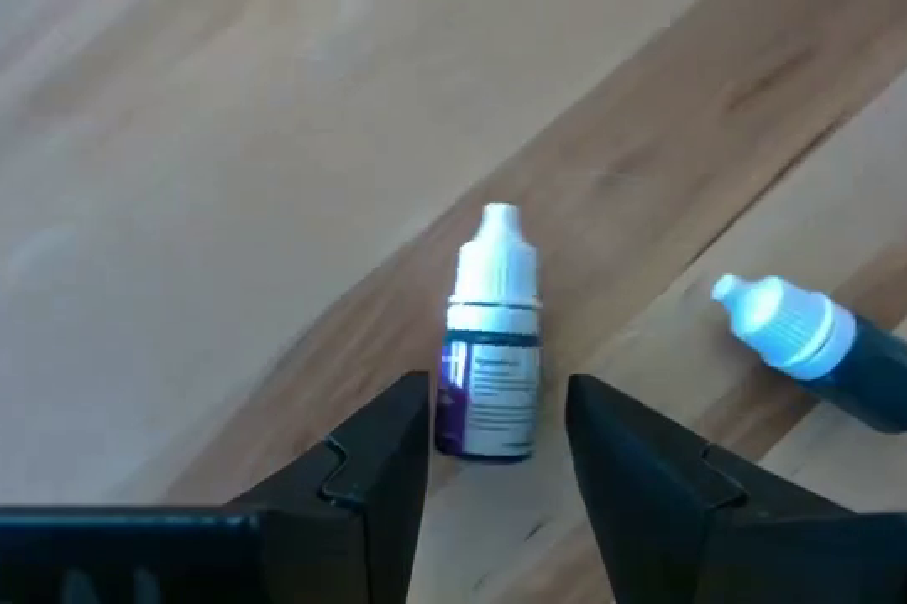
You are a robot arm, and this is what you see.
Q: Would the horizontal pixel coordinate of the centre be smaller than that of the bottle near (855, 366)?
A: yes
Q: Do you disagree or agree: the gripper isn't to the right of the bottle near (855, 366) in the wrist camera image.
A: agree
